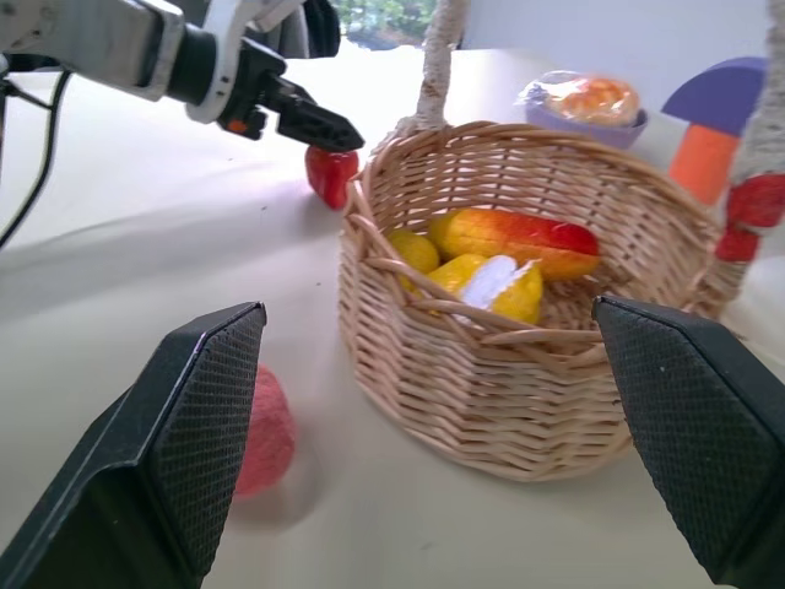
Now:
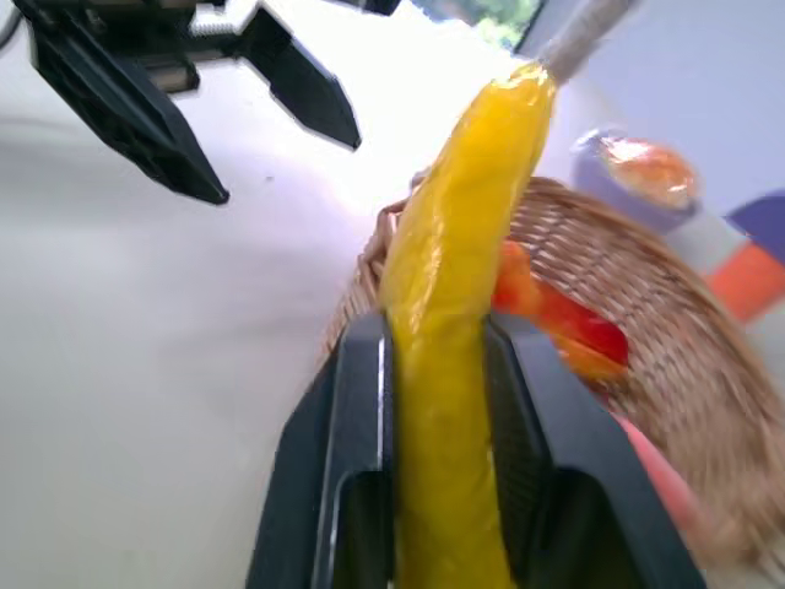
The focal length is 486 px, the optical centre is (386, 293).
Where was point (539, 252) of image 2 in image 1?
[500, 187]
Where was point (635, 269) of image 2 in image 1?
[580, 170]
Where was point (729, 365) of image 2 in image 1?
[678, 215]
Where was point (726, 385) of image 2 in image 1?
[681, 233]
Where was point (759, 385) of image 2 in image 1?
[702, 219]
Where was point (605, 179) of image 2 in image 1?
[554, 119]
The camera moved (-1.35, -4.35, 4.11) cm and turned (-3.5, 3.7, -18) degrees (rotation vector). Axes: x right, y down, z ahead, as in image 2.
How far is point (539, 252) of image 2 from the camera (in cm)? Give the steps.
Same point in image 1: (500, 187)
Lens distortion: small
Without the rotation = (500, 187) rotated by (3.5, -3.7, 18) degrees = (501, 194)
Disparity in y = 194 - 252 = -58 px
Pixels from centre = 194 - 293 = -99 px
Depth = (focal length * move down - pixels from centre * move ahead) / disparity = (486 * (-4.35) - (-99) * 4.11) / (-58) = (-2114.1 - (-406.89)) / (-58) = -1707.21 / (-58) = 29.4 cm
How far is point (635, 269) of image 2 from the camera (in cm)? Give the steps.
Same point in image 1: (580, 170)
Lens distortion: small
Without the rotation = (580, 170) rotated by (3.5, -3.7, 18) degrees = (580, 203)
Disparity in y = 203 - 269 = -66 px
Pixels from centre = 203 - 293 = -90 px
Depth = (focal length * move down - pixels from centre * move ahead) / disparity = (486 * (-4.35) - (-90) * 4.11) / (-66) = (-2114.1 - (-369.9)) / (-66) = -1744.2 / (-66) = 26.4 cm
